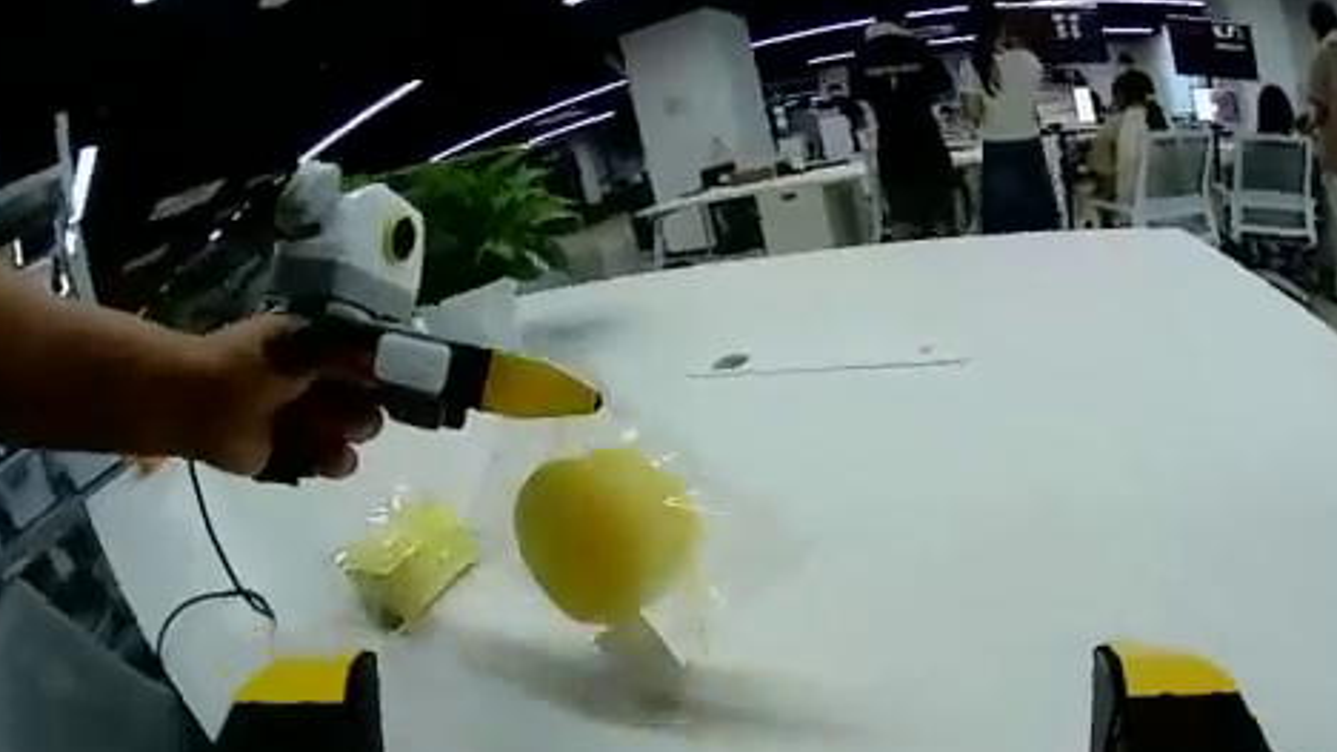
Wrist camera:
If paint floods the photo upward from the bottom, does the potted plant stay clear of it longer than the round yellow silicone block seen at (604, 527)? yes
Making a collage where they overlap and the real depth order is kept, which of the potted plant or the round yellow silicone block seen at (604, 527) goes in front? the round yellow silicone block
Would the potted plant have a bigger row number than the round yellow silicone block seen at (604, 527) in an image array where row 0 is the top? no
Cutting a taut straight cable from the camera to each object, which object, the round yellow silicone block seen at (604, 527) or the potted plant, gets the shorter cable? the round yellow silicone block
